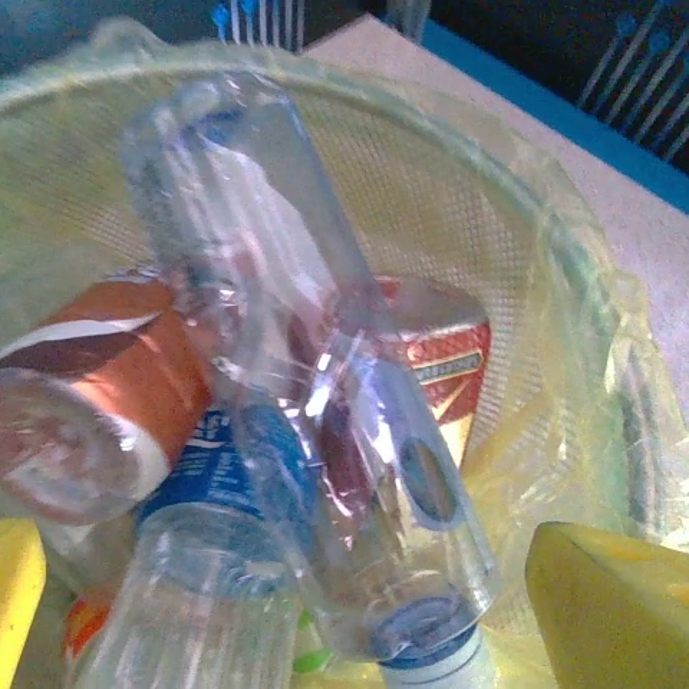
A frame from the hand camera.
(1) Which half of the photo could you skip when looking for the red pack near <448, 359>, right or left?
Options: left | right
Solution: left
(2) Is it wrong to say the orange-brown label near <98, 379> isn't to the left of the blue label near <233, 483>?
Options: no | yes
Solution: yes
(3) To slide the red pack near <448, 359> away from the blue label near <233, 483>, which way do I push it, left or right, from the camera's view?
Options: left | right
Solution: right
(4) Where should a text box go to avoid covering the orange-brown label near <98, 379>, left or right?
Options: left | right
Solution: right
